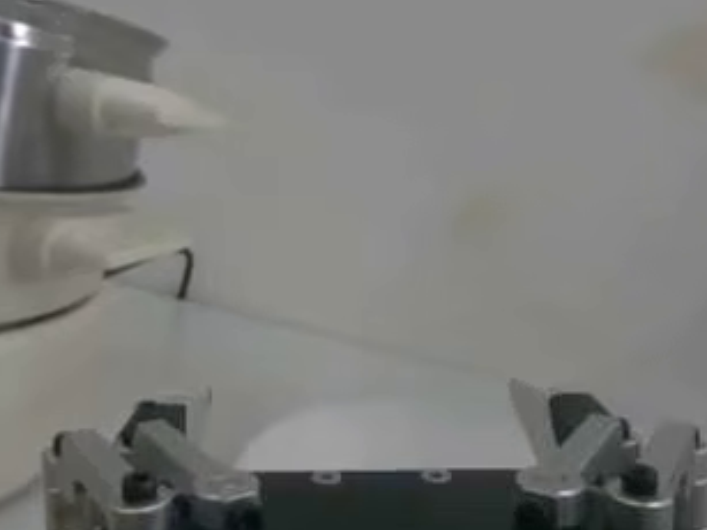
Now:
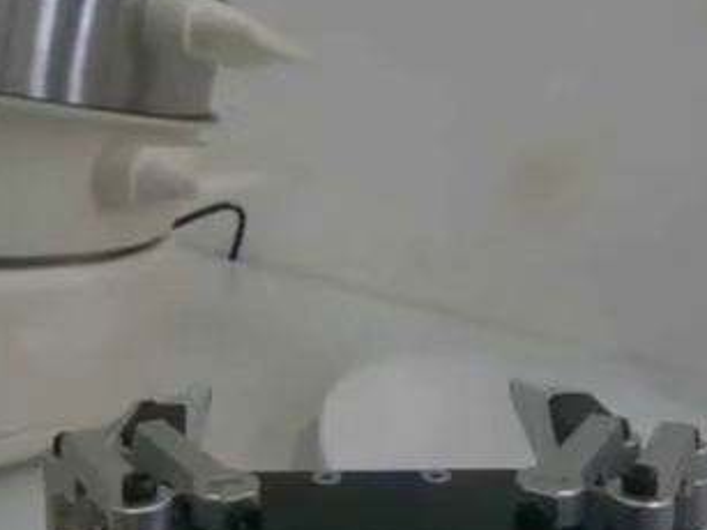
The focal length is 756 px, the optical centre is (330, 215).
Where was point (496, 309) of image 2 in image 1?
[437, 350]
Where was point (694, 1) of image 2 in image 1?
[627, 55]
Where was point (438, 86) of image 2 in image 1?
[382, 133]
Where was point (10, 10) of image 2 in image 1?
out of view
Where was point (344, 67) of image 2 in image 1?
[291, 113]
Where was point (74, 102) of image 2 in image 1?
out of view
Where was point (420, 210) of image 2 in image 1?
[364, 253]
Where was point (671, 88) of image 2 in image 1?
[605, 139]
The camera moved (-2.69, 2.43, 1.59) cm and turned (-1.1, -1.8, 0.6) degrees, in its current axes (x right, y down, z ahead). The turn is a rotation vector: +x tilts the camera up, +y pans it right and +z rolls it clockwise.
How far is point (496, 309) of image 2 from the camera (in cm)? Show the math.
Same point in image 1: (437, 350)
Lens distortion: small
With the camera's turn undone = (437, 350) rotated by (1.1, 1.8, -0.6) degrees = (462, 334)
Disparity in x = 462 − 496 = -34 px
Pixels from centre = 462 − 330 = 132 px
Depth = (focal length × move right − pixels from centre × move ahead) ÷ disparity = (756 × (-2.69) − 132 × 1.59) ÷ (-34) = (-2033.64 − 209.88) ÷ (-34) = -2243.52 ÷ (-34) = 66.0 cm
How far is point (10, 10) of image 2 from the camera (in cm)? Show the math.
Same point in image 1: out of view, so can't triangulate
Estimated depth ≈ 23.9 cm
